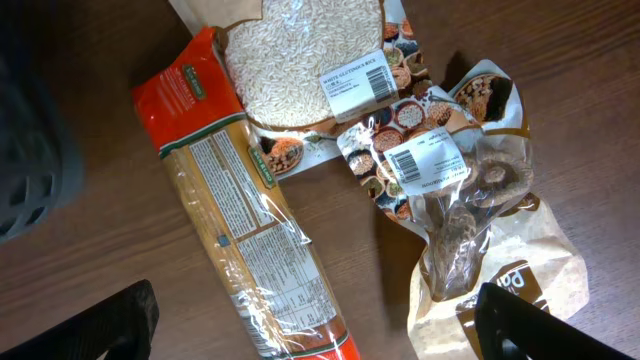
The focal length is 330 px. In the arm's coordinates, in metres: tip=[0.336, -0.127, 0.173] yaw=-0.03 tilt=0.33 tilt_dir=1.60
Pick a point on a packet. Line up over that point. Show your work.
Packet: pixel (258, 246)
Going straight down, the gripper lands at: (322, 198)
Offset right in the picture ≈ -0.046 m
Offset up in the picture ≈ -0.028 m
Picture right, in the arm's axes = (cos(yaw), sin(yaw)) = (cos(-0.03), sin(-0.03)) = (1.000, -0.030)
Picture up, in the arm's axes = (-sin(yaw), cos(yaw)) = (0.030, 1.000)
Move = offset right · picture right + offset up · picture up = -0.046 · (1.000, -0.030) + (-0.028) · (0.030, 1.000) = (-0.047, -0.027) m
Goal = tip + move = (0.336, -0.127) + (-0.047, -0.027) = (0.289, -0.154) m
Length of the move = √((-0.047)² + (-0.027)²) = 0.054 m
Lined up before moving (within 0.02 m)? 0.054 ≥ 0.02, so no
